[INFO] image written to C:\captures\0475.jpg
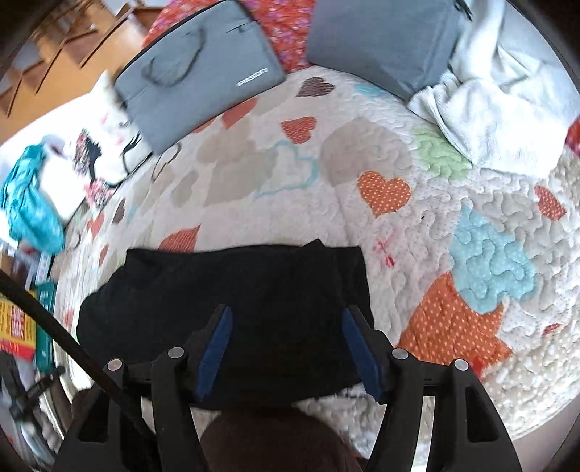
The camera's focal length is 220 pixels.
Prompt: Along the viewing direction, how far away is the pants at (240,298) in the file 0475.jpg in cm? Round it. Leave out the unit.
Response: 20

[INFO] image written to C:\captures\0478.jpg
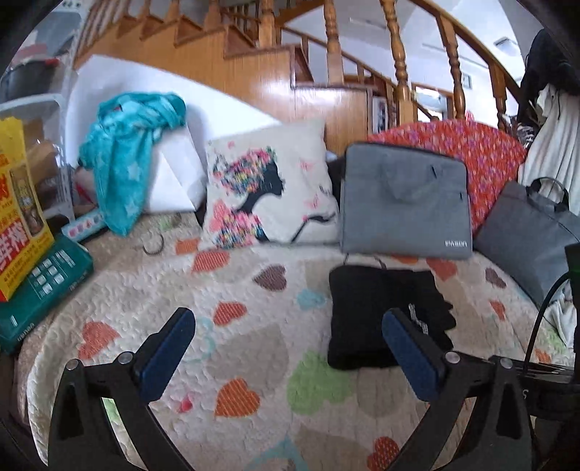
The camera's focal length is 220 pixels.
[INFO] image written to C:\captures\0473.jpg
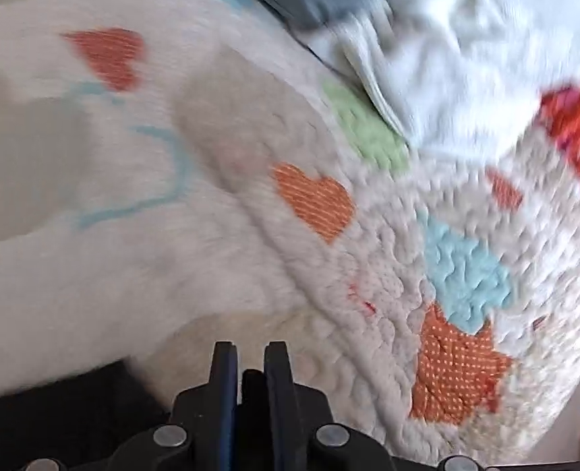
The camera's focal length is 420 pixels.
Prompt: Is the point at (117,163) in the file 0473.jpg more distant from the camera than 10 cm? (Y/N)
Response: Y

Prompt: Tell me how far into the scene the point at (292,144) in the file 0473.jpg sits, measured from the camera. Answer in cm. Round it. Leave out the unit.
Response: 28

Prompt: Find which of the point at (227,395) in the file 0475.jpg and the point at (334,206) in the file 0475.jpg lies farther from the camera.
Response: point at (334,206) in the file 0475.jpg

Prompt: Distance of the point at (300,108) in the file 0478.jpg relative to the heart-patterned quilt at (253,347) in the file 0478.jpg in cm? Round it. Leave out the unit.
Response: 69

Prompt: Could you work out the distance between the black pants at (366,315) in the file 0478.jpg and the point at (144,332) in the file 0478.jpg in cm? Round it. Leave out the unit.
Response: 35

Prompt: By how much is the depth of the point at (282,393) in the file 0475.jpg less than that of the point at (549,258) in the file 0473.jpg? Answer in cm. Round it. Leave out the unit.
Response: 18

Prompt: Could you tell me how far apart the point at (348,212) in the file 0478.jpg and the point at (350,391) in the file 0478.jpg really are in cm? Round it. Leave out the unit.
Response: 39

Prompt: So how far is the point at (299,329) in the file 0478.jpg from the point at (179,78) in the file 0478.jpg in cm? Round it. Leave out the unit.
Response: 96

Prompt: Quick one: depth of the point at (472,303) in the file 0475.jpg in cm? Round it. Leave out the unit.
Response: 12

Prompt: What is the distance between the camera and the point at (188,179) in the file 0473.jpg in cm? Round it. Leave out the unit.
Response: 23

